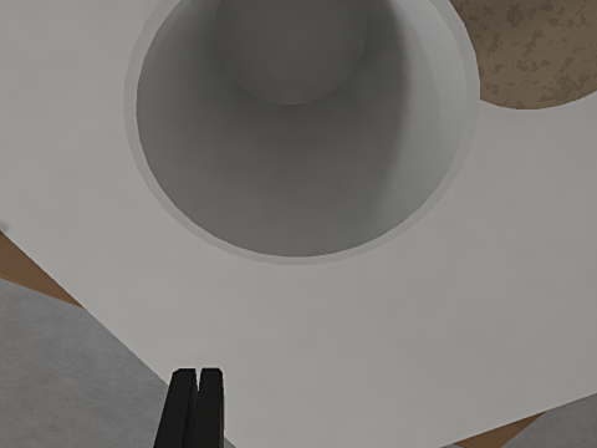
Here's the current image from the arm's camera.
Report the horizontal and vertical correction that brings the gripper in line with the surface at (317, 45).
Slide 0.029 m right and 0.012 m up.
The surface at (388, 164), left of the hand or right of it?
My answer: right.
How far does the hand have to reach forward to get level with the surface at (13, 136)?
The surface at (13, 136): 0.162 m.
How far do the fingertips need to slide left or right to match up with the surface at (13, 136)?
0.092 m left or so.
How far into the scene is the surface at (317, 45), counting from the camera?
Looks like 0.208 m.
